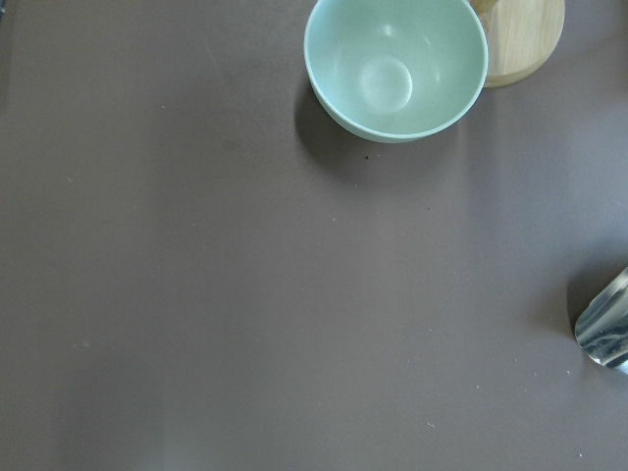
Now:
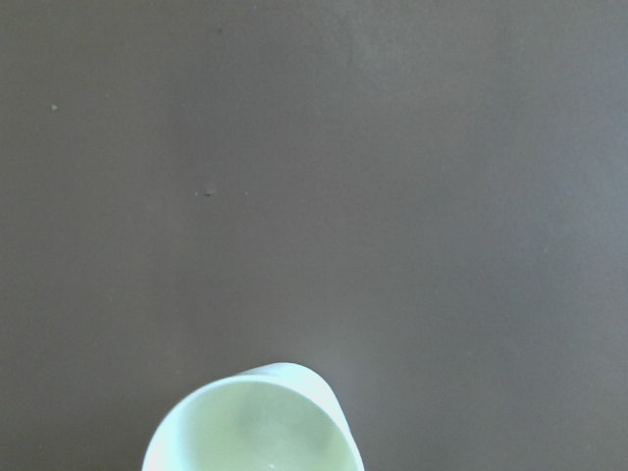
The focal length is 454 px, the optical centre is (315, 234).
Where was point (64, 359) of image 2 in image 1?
out of view
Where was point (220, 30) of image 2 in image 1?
[105, 223]
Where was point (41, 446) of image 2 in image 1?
out of view
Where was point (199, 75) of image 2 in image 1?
[86, 255]
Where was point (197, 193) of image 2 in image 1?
[74, 347]
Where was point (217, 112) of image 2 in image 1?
[96, 285]
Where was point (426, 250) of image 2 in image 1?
[238, 400]
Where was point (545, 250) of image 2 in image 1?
[319, 404]
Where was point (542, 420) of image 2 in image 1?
out of view
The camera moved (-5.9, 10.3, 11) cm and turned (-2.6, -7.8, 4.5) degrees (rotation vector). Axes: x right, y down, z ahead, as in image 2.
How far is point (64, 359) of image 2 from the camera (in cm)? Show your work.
Same point in image 1: out of view, so can't triangulate
Depth by eye ≈ 24.8 cm
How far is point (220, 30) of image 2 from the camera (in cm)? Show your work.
Same point in image 1: (105, 223)
Lens distortion: small
Without the rotation = (105, 223) rotated by (2.6, 7.8, -4.5) degrees = (175, 217)
Shift in y = 217 - 30 = 187 px
Pixels from centre = 217 - 234 = -17 px
Depth = (focal length · move down - pixels from centre · move ahead) / shift = (454 · 10.3 - (-17) · 11) / 187 = (4676.2 - (-187)) / 187 = 4863.2 / 187 = 26.0 cm
